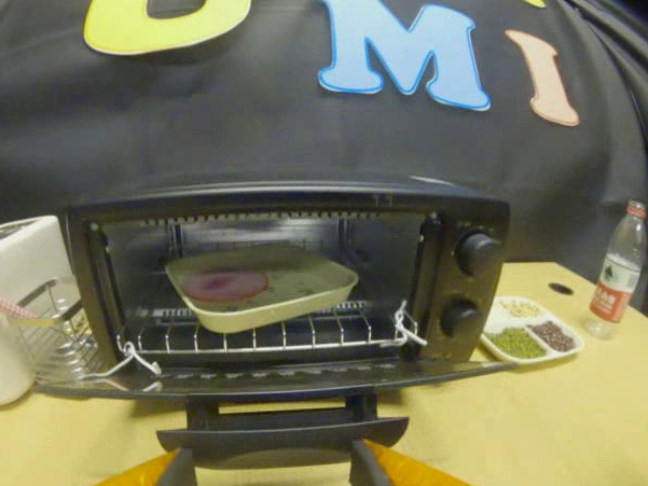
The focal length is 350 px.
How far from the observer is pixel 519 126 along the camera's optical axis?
0.635 metres

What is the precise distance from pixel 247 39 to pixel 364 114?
25.1cm

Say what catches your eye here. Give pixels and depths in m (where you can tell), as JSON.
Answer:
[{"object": "black electric oven", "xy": [283, 271]}, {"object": "door handle", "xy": [283, 434], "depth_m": 0.130}, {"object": "small wire rack", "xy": [57, 337]}]

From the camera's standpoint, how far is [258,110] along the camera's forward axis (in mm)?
528

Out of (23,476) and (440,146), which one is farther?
(440,146)

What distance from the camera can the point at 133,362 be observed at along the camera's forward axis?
272 mm

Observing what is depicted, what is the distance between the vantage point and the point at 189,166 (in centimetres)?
52.5

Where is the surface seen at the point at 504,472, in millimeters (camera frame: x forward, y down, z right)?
(190, 192, 159)

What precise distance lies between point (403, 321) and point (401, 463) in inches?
7.76

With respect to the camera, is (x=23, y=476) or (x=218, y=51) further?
(x=218, y=51)

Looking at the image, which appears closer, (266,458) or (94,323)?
(266,458)

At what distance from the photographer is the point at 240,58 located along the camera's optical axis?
49.5 centimetres

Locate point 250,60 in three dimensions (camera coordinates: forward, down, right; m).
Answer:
(0.501, -0.356, -0.103)

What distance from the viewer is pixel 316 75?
534mm

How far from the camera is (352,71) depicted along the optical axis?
54.4 centimetres

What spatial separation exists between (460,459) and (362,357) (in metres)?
0.144

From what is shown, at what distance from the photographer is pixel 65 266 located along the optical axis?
364mm

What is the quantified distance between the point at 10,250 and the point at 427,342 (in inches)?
16.97
